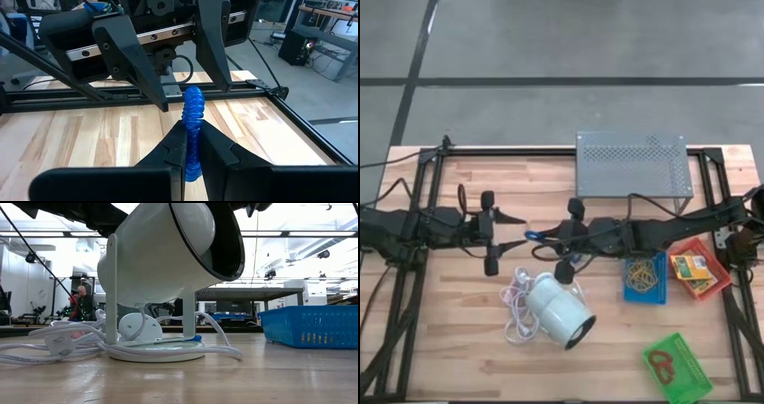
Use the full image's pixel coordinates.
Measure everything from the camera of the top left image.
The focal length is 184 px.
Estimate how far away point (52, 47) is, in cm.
13.7
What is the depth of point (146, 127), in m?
0.43
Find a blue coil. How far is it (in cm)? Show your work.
Pixel: (192, 125)
Edges: (190, 181), (194, 86)
Apparent size = sqrt((194 - 190)^2 + (181 - 86)^2) = 95 px
Real size: about 5.3 cm
Distance from the camera = focal length * real size / apparent size = 184 * 5.3 / 95 = 10.3 cm
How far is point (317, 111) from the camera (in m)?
2.00
